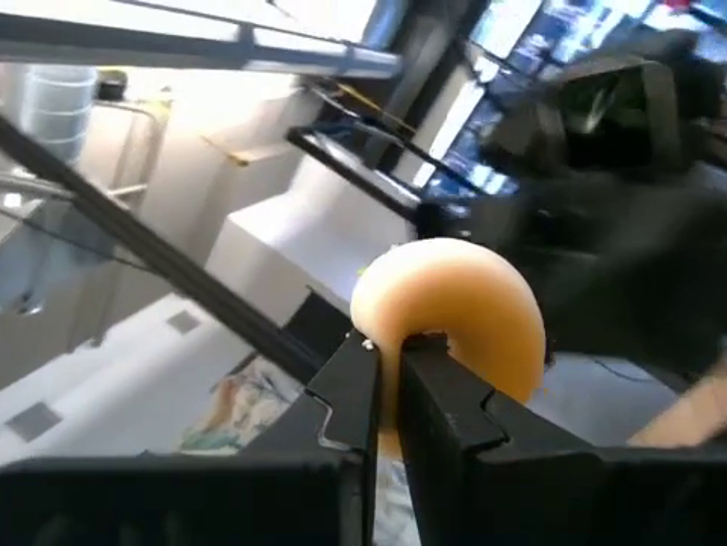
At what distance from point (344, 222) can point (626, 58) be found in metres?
4.15

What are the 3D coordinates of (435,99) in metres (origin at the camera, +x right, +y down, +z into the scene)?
(0.606, -1.473, 4.194)

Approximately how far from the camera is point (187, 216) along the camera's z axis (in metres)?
3.78

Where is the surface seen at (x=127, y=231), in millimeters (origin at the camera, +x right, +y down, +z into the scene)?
(-300, -53, 616)

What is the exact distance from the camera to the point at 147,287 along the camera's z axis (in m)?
4.03

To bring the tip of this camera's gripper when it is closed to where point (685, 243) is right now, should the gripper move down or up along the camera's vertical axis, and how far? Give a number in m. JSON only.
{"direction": "up", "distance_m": 0.027}

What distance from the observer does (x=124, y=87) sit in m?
2.22

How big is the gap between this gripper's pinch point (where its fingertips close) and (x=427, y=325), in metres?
0.02

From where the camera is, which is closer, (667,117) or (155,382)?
(667,117)

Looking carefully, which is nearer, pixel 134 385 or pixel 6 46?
pixel 6 46

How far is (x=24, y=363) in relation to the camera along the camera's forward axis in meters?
3.30

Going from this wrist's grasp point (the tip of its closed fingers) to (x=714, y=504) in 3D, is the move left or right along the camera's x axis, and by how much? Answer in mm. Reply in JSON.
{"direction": "right", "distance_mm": 18}

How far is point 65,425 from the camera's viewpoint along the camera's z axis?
324.8 centimetres

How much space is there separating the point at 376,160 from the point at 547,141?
4490mm

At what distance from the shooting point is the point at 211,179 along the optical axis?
3.77 metres

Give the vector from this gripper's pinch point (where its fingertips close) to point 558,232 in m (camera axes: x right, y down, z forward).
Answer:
(0.072, -0.034, 0.094)

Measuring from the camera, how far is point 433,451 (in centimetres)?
7.6

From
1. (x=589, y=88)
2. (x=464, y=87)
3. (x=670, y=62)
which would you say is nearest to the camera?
(x=670, y=62)

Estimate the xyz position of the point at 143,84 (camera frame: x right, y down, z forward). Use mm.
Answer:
(-1225, -1047, 2677)

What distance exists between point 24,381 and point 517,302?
411.7 cm

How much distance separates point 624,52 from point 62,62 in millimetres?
1557

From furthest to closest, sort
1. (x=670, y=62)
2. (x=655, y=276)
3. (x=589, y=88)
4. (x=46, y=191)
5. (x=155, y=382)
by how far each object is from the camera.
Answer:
1. (x=155, y=382)
2. (x=46, y=191)
3. (x=589, y=88)
4. (x=670, y=62)
5. (x=655, y=276)

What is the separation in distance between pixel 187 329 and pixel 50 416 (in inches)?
47.03

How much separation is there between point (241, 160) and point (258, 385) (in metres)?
1.69

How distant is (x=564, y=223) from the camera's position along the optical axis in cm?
20.2

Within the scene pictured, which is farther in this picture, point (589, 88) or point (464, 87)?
point (464, 87)

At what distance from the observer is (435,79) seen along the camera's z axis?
4.14 m
